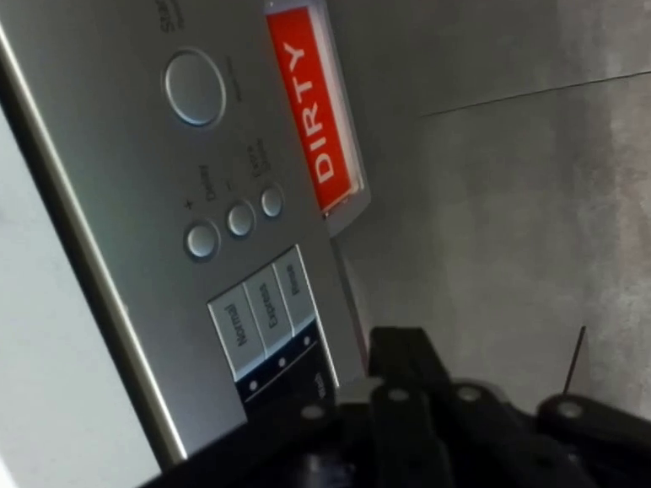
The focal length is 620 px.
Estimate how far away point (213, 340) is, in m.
0.191
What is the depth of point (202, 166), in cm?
18.4
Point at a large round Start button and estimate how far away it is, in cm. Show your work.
Location: (195, 88)
Endpoints: (182, 49), (207, 125)
Size in pixels = √((207 − 182)² + (125 − 49)²) = 80 px
Actual size ≈ 2.2 cm
Distance = focal length × actual size ÷ size in pixels = 620 × 2.2 ÷ 80 = 17.1 cm
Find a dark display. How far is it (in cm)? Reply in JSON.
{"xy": [295, 373], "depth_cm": 22.2}
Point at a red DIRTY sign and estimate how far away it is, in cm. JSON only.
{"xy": [314, 109], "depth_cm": 24.5}
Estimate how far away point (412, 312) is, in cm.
105.6
